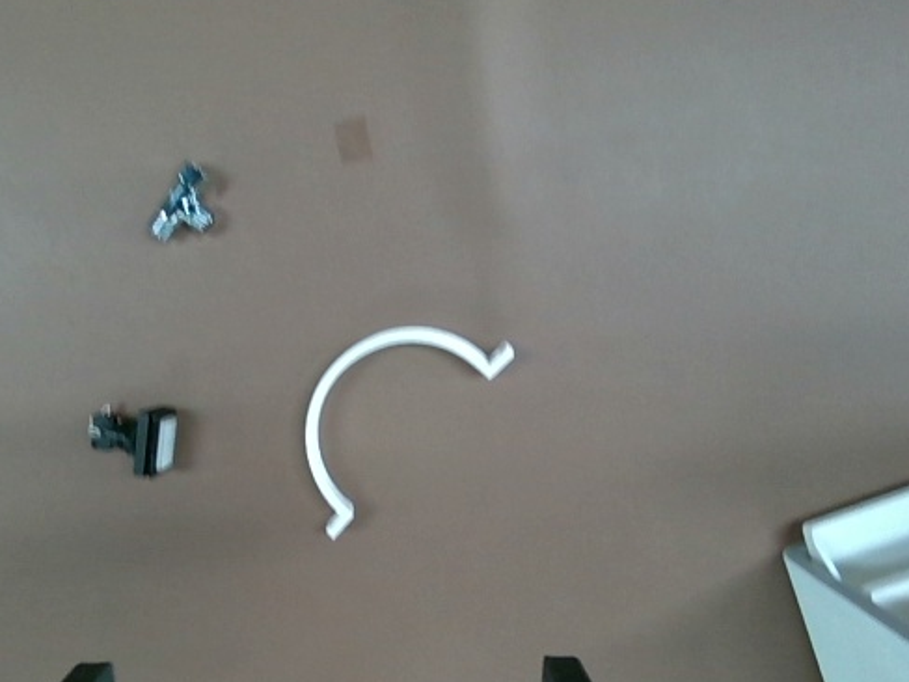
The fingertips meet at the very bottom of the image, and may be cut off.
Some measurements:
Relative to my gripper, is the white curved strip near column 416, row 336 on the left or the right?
Right, that's it.
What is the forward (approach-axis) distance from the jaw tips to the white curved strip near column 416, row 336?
Something like 39.1 cm.
